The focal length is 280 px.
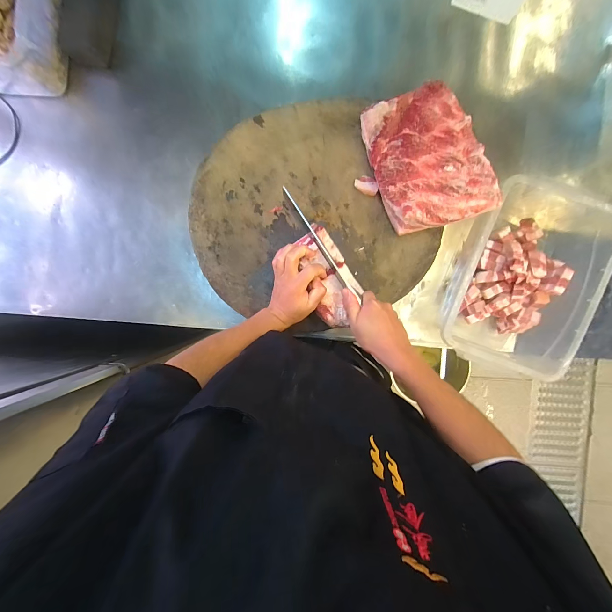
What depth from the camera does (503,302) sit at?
1.792 feet

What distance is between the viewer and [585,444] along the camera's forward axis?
145.6 cm

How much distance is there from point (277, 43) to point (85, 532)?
2.695ft

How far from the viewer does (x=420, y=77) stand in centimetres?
57.9

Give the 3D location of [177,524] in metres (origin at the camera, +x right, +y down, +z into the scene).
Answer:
(-0.074, 0.126, 0.162)

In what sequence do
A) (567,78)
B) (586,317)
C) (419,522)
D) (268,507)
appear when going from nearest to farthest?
(268,507), (419,522), (586,317), (567,78)

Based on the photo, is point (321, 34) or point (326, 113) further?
point (321, 34)

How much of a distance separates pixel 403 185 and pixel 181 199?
0.453 m

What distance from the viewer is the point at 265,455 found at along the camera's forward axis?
0.220 meters

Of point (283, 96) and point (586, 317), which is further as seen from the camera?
point (283, 96)

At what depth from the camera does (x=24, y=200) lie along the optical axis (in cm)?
62.3

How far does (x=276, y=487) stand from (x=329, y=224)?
0.436 metres

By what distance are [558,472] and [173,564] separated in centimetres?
202.1

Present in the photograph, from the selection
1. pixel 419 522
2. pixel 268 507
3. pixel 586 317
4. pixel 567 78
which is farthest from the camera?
pixel 567 78

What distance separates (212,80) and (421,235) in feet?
1.799

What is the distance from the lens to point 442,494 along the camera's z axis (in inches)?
9.61

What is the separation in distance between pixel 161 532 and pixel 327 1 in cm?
88.6

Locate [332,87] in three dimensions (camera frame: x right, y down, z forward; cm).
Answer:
(5.6, -45.8, 59.2)

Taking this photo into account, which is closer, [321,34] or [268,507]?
[268,507]

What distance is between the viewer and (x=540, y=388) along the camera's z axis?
1.510 metres

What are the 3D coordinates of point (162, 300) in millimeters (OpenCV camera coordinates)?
(-313, -13, 613)

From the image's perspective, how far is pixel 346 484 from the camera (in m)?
0.217

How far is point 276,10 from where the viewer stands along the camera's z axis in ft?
1.971
